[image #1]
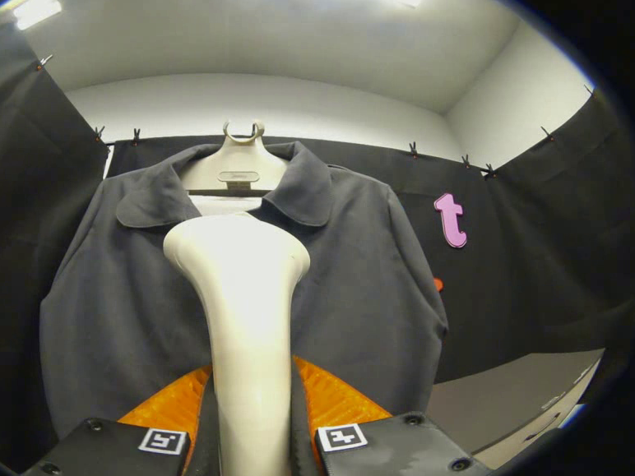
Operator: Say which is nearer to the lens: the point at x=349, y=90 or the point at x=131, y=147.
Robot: point at x=131, y=147
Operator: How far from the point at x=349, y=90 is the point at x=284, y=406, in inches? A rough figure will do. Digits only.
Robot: 112
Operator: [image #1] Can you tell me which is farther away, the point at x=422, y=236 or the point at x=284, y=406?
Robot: point at x=422, y=236
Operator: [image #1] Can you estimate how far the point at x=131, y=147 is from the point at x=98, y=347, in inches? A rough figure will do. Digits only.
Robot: 51
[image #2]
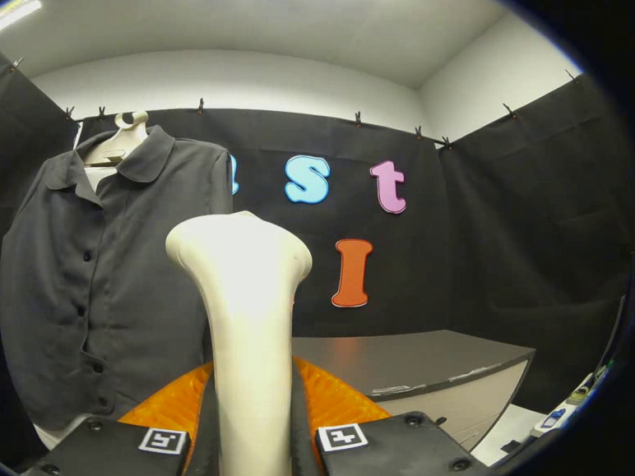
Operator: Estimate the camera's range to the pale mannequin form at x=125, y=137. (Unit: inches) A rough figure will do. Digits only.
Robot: 16
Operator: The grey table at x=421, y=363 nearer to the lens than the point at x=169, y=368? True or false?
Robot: False
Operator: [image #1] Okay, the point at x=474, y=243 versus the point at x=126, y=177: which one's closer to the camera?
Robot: point at x=126, y=177
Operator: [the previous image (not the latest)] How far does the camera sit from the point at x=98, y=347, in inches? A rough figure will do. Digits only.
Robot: 7
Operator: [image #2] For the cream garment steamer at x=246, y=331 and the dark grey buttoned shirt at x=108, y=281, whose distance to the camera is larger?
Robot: dark grey buttoned shirt
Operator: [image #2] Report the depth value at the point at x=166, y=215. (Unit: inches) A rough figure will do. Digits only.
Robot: 14
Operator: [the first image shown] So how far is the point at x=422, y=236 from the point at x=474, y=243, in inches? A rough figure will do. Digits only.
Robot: 13
